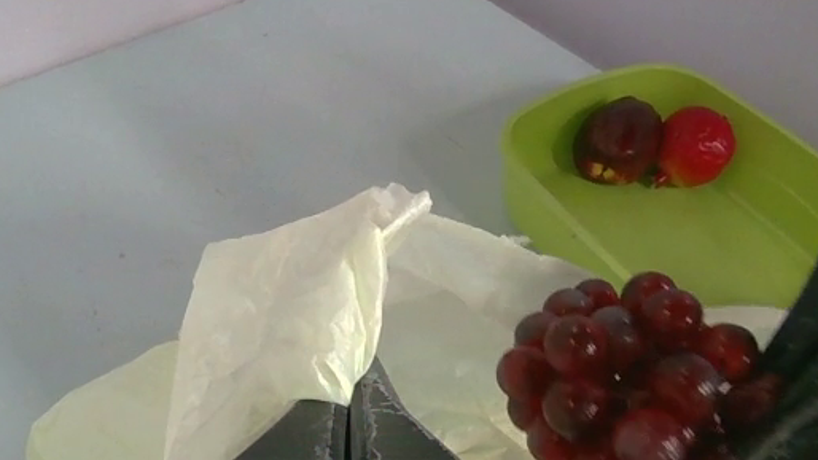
Take the bag at [319, 266] as the reference point: in the frame, is the red fruit at [699, 134] up or down from it?
Options: down | up
up
With fingers that open to 54 millimeters, is the maroon fruit at [619, 129] narrow enough for the gripper to close around it?
Options: No | Yes
No
Pretend the robot grabs the bag at [319, 266] and brings it to the red fruit at [699, 134]. Does the gripper carry it left or right in the frame?
Options: left | right
right
Hey, can you tell me whether the bag at [319, 266] is closer to the camera or farther from it than the red fruit at [699, 134]?
Options: farther | closer
closer
As seen in the frame, should the lime-green plastic tray at [732, 234] be carried up or down to reach the maroon fruit at [619, 129]?
Options: up | down
up
If the robot picked up the bag at [319, 266], would it need to carry it left or right to reach the maroon fruit at [619, 129]?
Options: left | right
right
Look at the lime-green plastic tray at [732, 234]: is the bag at [319, 266] to its left or its right in the photo?
Options: left | right
left
